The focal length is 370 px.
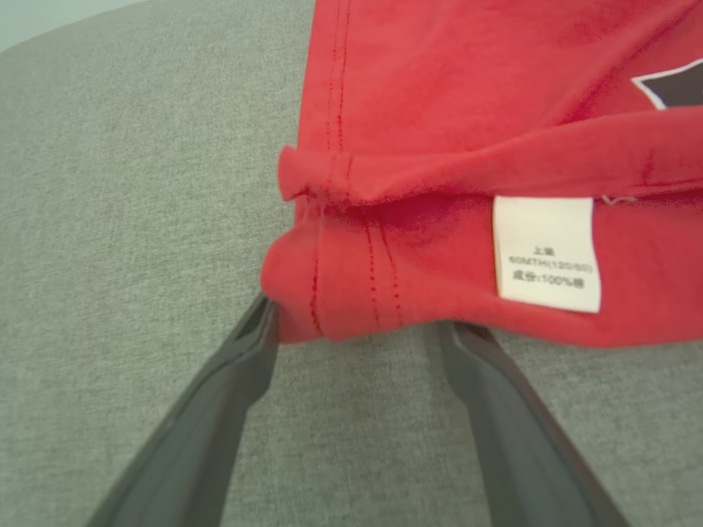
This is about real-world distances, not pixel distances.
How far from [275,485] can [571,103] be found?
0.489 ft

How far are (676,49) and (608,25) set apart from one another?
0.089 ft

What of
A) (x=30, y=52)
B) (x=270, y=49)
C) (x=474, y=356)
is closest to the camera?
(x=474, y=356)

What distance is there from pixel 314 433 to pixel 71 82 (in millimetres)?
231

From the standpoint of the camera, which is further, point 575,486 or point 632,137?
point 632,137

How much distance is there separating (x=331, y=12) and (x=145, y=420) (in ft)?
0.608

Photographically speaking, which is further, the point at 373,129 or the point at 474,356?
the point at 373,129

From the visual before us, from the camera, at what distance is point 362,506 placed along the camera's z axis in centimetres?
9.4

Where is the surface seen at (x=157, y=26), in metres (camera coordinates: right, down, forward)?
(-0.119, -0.144, 0.214)

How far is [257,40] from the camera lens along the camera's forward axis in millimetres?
183

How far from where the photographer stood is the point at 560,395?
9.6 cm

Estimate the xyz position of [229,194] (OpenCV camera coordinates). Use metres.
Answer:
(-0.046, -0.026, 0.137)

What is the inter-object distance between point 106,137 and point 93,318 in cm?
9.1

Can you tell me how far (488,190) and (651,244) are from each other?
0.046 m

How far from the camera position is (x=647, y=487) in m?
0.086

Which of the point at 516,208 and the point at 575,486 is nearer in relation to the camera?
the point at 575,486

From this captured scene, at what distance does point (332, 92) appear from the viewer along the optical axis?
147mm

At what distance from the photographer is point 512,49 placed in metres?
0.144

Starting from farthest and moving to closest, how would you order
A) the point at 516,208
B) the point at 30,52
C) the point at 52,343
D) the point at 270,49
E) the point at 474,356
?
the point at 30,52 > the point at 270,49 > the point at 52,343 > the point at 516,208 > the point at 474,356

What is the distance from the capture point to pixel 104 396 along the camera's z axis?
11.3 centimetres

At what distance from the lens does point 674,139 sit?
90 mm

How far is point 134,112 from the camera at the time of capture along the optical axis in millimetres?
171

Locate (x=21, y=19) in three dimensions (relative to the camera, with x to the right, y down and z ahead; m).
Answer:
(-0.369, -0.272, 0.380)
